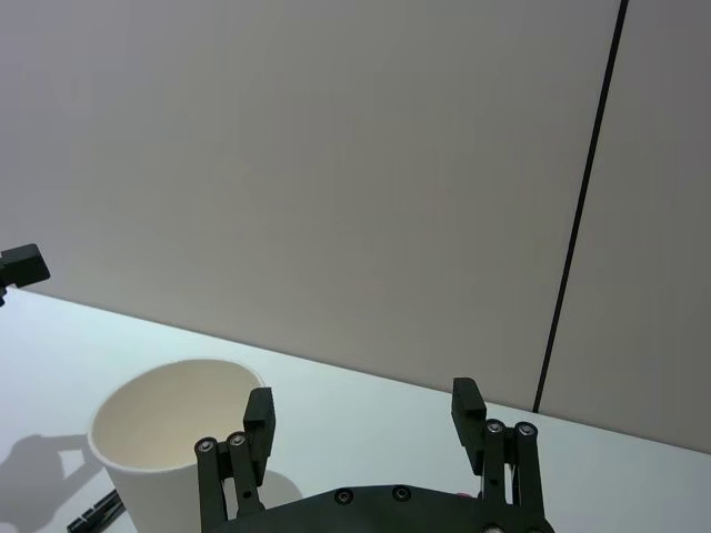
Need depth of the cup located at (177, 444) from the camera. Answer in a sentence.
Along the camera's viewing axis, the cup located at (177, 444) is 26.8 cm out.
Find the distance between the spot at pixel (496, 21) and the camera. Answer in a sentence.
The camera sees the spot at pixel (496, 21) at a depth of 28.0 cm.
Out of the spot at pixel (253, 200) and the spot at pixel (453, 39), which one is the farther away? Answer in a sentence.
Of the spot at pixel (253, 200) and the spot at pixel (453, 39), the more remote from the camera is the spot at pixel (253, 200).
Which is more close to camera, the spot at pixel (551, 344) or the spot at pixel (420, 49)? Answer in a sentence.
Of the spot at pixel (420, 49) and the spot at pixel (551, 344), the one nearer the lens is the spot at pixel (420, 49).
What's the distance from my viewpoint to the spot at pixel (23, 253)? Answer in a sentence.
In this image, the depth of the spot at pixel (23, 253) is roughly 26.5 cm.
Give me the range from the camera to the spot at pixel (208, 51). Answer in a sentence.
The spot at pixel (208, 51) is at a depth of 36.7 cm.
